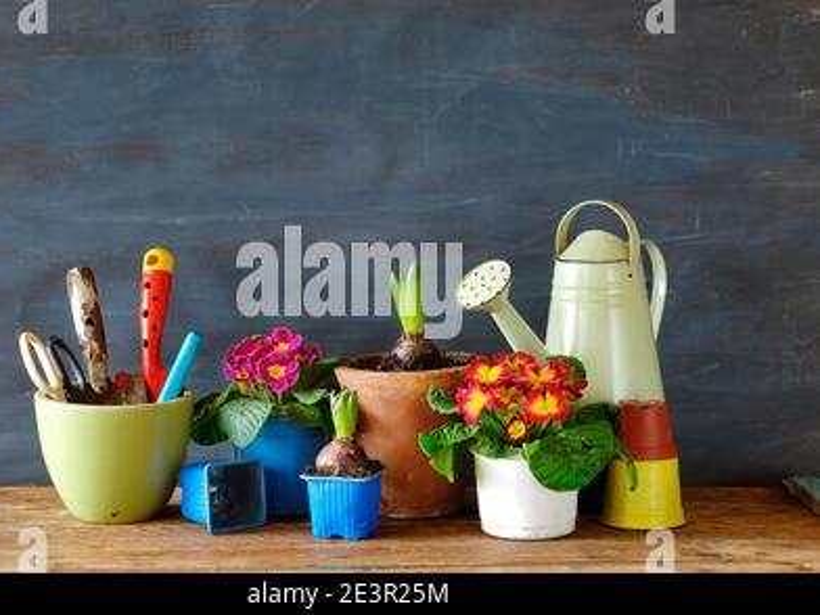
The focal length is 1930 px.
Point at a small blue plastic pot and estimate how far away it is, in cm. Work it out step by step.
Pixel: (285, 463)
Endpoints: (285, 419), (285, 513)
Apparent size = 513 - 419 = 94 px
Physical size ≈ 9.7 cm
Depth = focal length * physical size / apparent size = 1930 * 9.7 / 94 = 199.2 cm
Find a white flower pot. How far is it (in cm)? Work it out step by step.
Pixel: (521, 500)
Endpoints: (477, 475), (574, 530)
Apparent size = sqrt((574 - 477)^2 + (530 - 475)^2) = 112 px
Physical size ≈ 10.9 cm
Depth = focal length * physical size / apparent size = 1930 * 10.9 / 112 = 187.8 cm
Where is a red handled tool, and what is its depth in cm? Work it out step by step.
Pixel: (155, 314)
Endpoints: (151, 398), (157, 247)
Apparent size = sqrt((157 - 151)^2 + (398 - 247)^2) = 151 px
Physical size ≈ 15.7 cm
Depth = focal length * physical size / apparent size = 1930 * 15.7 / 151 = 200.7 cm
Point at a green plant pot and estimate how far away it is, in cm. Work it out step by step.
Pixel: (114, 457)
Endpoints: (42, 454), (185, 457)
Apparent size = sqrt((185 - 42)^2 + (457 - 454)^2) = 143 px
Physical size ≈ 14.3 cm
Depth = focal length * physical size / apparent size = 1930 * 14.3 / 143 = 193.0 cm
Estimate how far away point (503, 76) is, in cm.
215.2
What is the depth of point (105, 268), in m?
2.18
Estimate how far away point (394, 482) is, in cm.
198.5
